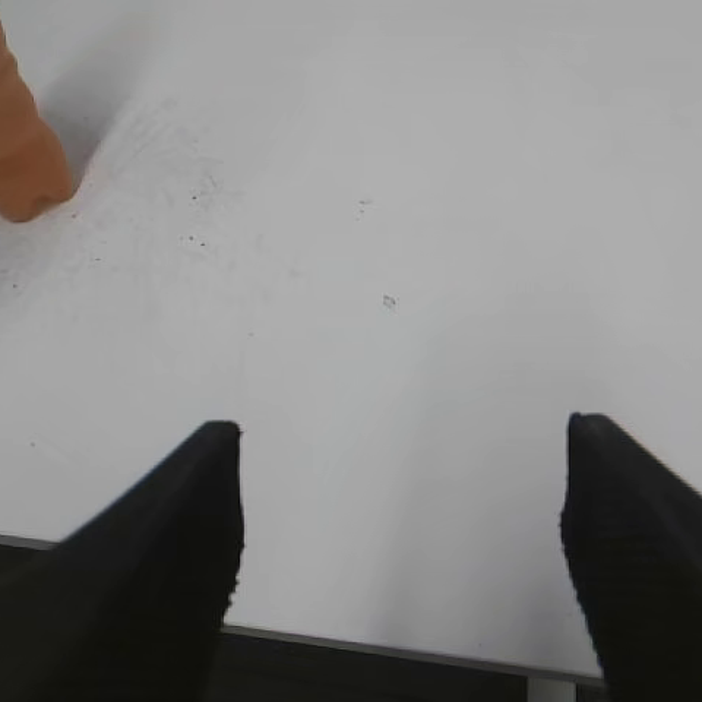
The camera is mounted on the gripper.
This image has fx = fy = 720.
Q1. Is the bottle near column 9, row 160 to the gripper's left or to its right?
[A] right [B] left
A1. B

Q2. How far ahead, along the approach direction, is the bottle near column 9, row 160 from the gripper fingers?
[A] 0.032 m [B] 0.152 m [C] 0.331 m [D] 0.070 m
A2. C

